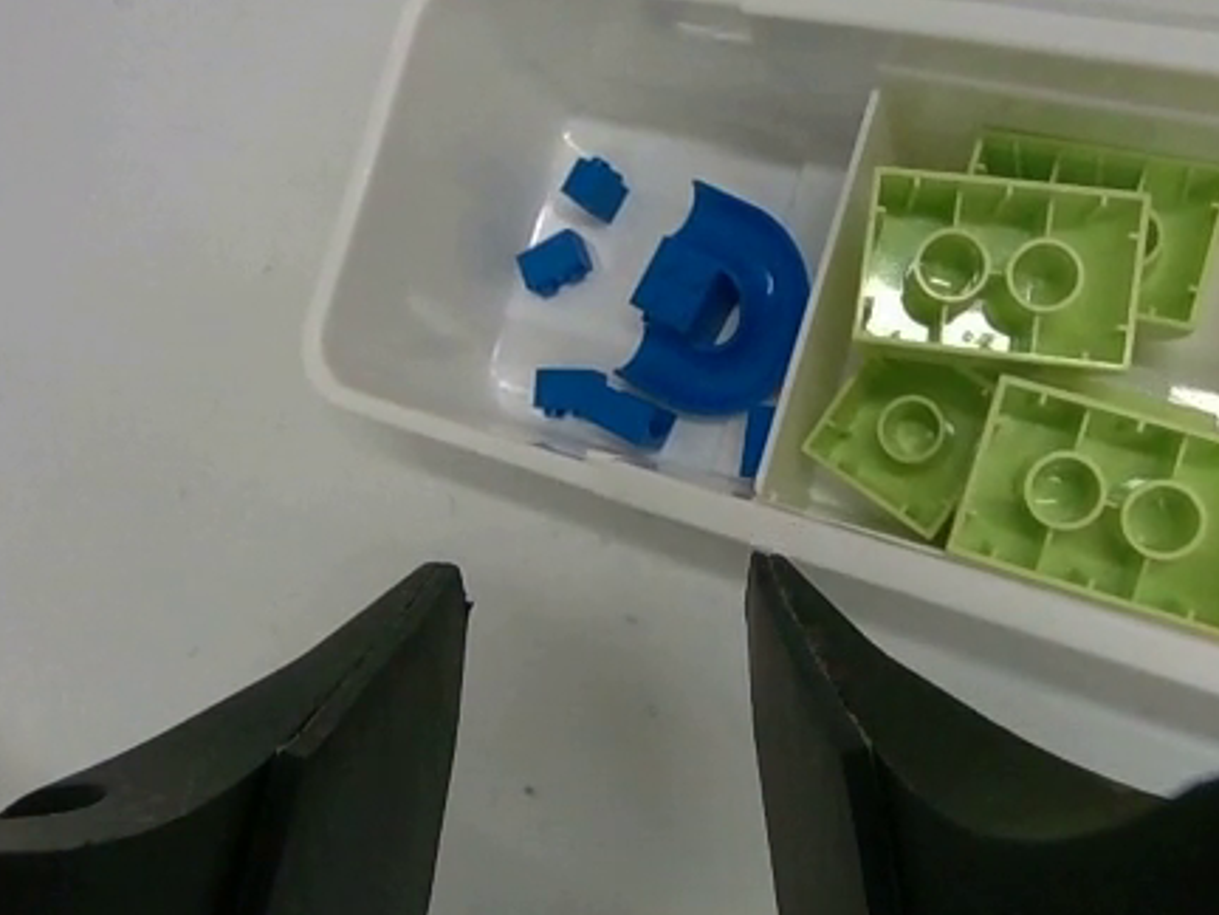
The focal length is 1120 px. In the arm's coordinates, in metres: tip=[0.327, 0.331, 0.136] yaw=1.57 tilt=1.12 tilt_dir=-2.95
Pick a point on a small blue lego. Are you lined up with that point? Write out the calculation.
Small blue lego: at (560, 261)
Spot straight below the gripper: (807, 616)
Error right in the image: about -0.054 m
Error up in the image: about 0.087 m
Image right, in the arm's axes = (cos(yaw), sin(yaw)) = (cos(1.57), sin(1.57)) = (0.001, 1.000)
Image up, in the arm's axes = (-sin(yaw), cos(yaw)) = (-1.000, 0.001)
Move = error right * image right + error up * image up = -0.054 * (0.001, 1.000) + 0.087 * (-1.000, 0.001) = (-0.087, -0.054) m
Target = tip + move = (0.327, 0.331) + (-0.087, -0.054) = (0.240, 0.277) m
Length of the move = sqrt((-0.087)^2 + (-0.054)^2) = 0.102 m
Lined up (within 0.02 m)? 0.102 >= 0.02, so no
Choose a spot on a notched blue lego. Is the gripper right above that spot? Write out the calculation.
Notched blue lego: at (571, 391)
Spot straight below the gripper: (807, 616)
Error right in the image: about -0.052 m
Error up in the image: about 0.054 m
Image right, in the arm's axes = (cos(yaw), sin(yaw)) = (cos(1.57), sin(1.57)) = (0.001, 1.000)
Image up, in the arm's axes = (-sin(yaw), cos(yaw)) = (-1.000, 0.001)
Move = error right * image right + error up * image up = -0.052 * (0.001, 1.000) + 0.054 * (-1.000, 0.001) = (-0.054, -0.052) m
Target = tip + move = (0.327, 0.331) + (-0.054, -0.052) = (0.273, 0.279) m
Length of the move = sqrt((-0.054)^2 + (-0.052)^2) = 0.075 m
Lined up (within 0.02 m)? 0.075 >= 0.02, so no
